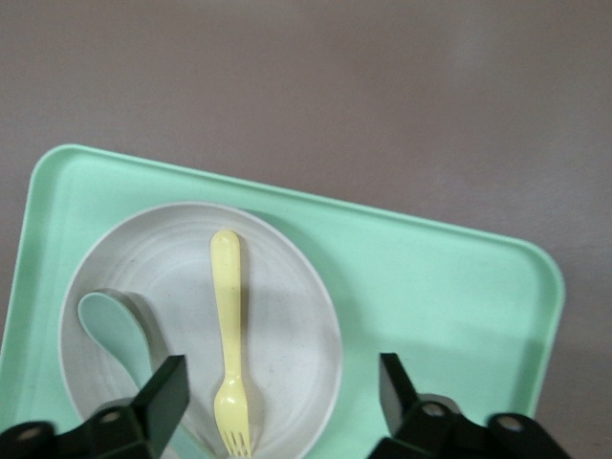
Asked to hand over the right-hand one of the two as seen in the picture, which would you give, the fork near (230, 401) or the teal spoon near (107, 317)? the fork
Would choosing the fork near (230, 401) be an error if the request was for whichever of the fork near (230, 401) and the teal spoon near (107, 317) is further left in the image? yes
